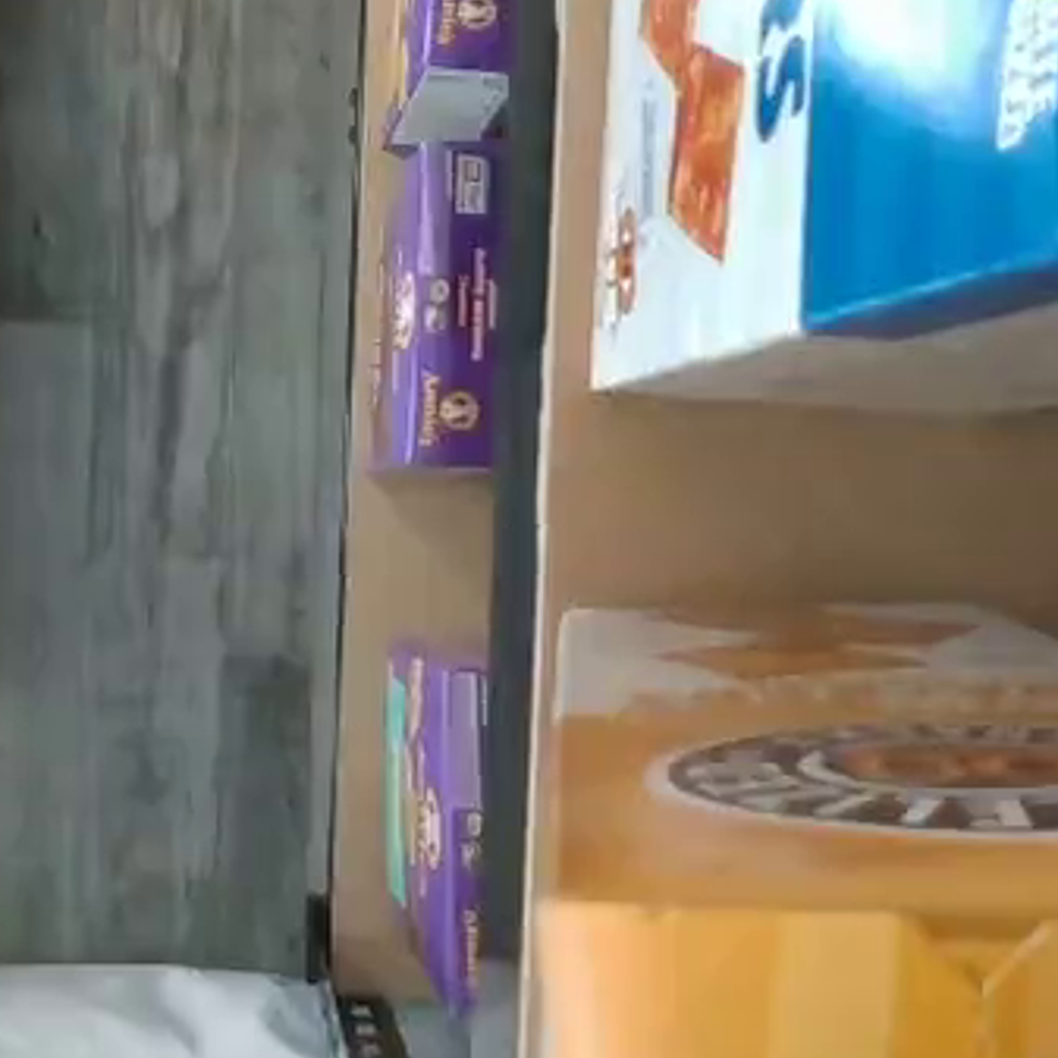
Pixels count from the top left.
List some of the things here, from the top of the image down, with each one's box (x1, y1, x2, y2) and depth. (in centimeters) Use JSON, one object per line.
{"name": "purple snack box", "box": [374, 144, 502, 471], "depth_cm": 79.8}
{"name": "purple snack box", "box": [389, 647, 487, 1017], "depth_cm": 80.7}

